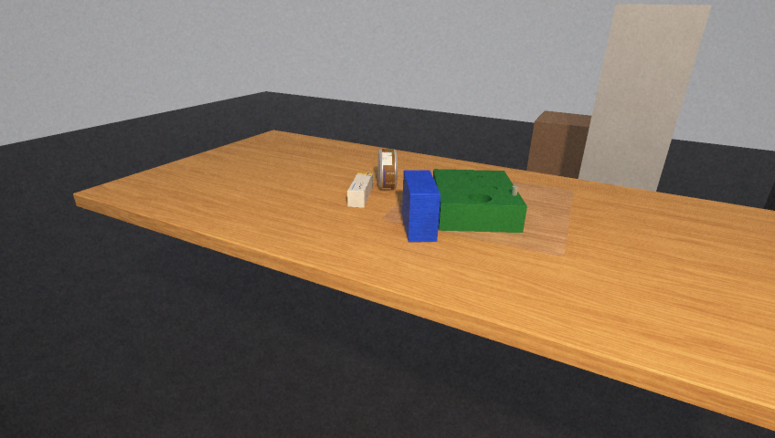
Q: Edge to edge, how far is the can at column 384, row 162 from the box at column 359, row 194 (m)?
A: 0.013
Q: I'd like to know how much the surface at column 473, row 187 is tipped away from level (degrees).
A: 0
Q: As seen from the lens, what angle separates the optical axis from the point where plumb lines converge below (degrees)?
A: 65
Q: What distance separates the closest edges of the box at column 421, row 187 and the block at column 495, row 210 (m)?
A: 0.010
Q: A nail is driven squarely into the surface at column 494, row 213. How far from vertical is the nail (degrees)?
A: 90
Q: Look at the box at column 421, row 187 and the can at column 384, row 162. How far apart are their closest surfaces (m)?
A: 0.089
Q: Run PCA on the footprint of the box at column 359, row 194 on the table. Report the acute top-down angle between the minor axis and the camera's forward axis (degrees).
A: 83
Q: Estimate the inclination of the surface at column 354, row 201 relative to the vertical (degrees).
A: 0
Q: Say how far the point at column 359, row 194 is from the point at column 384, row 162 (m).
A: 0.094
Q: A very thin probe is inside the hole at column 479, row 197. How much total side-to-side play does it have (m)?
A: 0.041
